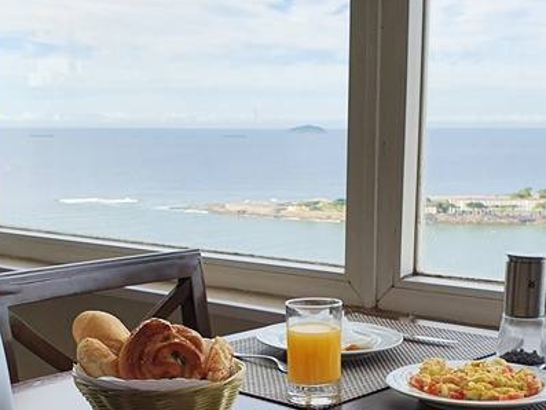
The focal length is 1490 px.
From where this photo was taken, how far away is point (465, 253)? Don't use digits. two hundred fifteen centimetres
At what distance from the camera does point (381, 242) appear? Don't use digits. two hundred seventeen centimetres
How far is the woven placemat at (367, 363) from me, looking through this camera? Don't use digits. one hundred sixty-six centimetres
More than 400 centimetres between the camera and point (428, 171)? nope
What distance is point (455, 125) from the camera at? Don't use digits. two hundred twelve centimetres
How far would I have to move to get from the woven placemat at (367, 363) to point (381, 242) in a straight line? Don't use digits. fifty-four centimetres
